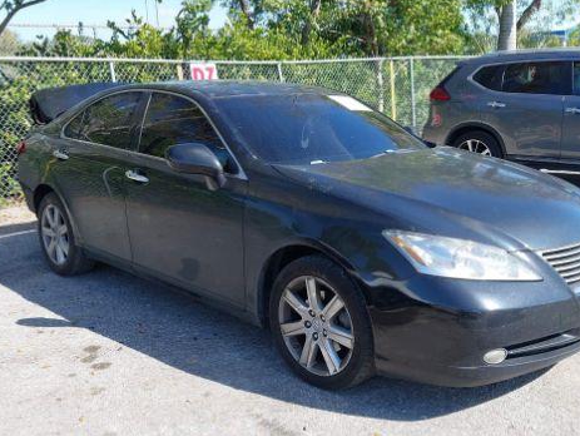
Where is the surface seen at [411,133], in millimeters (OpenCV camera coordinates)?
(905, -629, 5213)

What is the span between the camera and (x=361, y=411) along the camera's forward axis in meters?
3.50

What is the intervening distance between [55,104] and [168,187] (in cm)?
384

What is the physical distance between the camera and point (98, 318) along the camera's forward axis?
493cm

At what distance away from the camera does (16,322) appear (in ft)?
16.3

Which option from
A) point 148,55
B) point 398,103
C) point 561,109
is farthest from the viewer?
point 398,103

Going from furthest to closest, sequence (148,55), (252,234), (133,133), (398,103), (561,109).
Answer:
(398,103), (148,55), (561,109), (133,133), (252,234)

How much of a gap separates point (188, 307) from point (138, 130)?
4.27 ft

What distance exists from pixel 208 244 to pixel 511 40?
16.4 m

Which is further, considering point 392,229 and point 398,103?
point 398,103

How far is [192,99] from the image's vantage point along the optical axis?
4582 millimetres

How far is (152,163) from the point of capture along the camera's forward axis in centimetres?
466

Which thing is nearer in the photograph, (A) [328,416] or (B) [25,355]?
(A) [328,416]

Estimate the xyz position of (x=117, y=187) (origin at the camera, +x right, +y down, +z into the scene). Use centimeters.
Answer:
(-121, -21, 496)

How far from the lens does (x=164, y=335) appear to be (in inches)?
181

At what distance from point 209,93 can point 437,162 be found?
5.05ft

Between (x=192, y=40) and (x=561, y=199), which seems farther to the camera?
(x=192, y=40)

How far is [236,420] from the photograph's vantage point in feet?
11.4

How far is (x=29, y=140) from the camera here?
6259 mm

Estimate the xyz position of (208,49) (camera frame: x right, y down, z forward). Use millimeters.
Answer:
(-1344, -2786, 11733)

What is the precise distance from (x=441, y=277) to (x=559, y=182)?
159 cm

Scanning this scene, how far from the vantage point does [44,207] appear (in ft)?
19.7

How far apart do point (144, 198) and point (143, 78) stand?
19.0 ft
